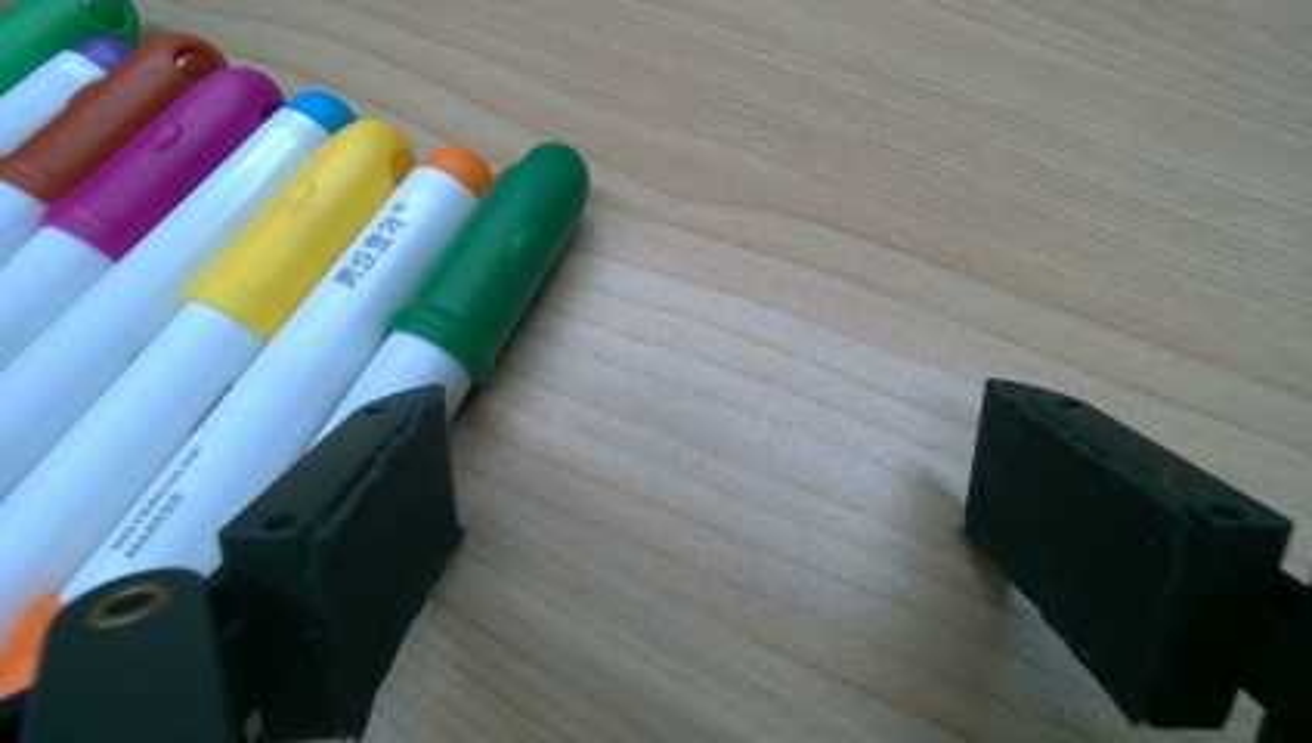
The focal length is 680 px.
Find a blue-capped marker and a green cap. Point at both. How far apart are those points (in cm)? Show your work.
Blue-capped marker: at (69, 363), depth ~ 9.4 cm
Green cap: at (465, 304), depth ~ 9.2 cm
Gap across the image ~ 5.7 cm
Depth gap = 9.4 - 9.2 = 0.2 cm
Straight-line distance = sqrt(gap across the image**2 + depth gap**2) = sqrt(5.7**2 + 0.2**2) = 5.7 cm
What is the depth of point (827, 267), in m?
0.13
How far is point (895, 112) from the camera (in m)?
0.15
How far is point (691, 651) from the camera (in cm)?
9.4
